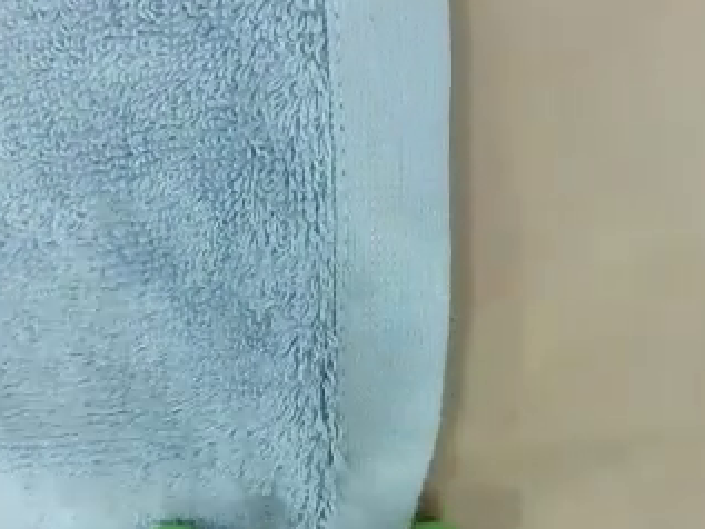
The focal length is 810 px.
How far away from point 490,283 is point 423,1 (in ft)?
0.16

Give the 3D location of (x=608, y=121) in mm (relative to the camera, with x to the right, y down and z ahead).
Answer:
(42, -24, 129)

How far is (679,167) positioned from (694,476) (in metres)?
0.06

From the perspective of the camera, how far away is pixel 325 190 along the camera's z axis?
0.427 ft

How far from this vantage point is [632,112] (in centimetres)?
12.8

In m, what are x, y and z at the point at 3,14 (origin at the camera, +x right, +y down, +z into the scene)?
(-0.057, -0.043, 0.122)

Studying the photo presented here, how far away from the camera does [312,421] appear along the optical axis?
5.53 inches

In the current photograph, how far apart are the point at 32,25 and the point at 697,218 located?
117 millimetres

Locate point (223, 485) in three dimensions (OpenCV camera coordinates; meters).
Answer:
(-0.024, 0.041, 0.144)

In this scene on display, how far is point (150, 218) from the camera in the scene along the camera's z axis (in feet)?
0.43

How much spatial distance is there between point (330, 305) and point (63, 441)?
0.186 feet

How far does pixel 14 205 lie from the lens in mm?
130

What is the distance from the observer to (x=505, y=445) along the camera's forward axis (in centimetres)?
14.3

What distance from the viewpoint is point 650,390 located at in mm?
141

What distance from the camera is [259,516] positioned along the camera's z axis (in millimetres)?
145

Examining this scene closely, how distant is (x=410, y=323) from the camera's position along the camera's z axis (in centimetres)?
13.5

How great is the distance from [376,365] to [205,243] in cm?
3.6
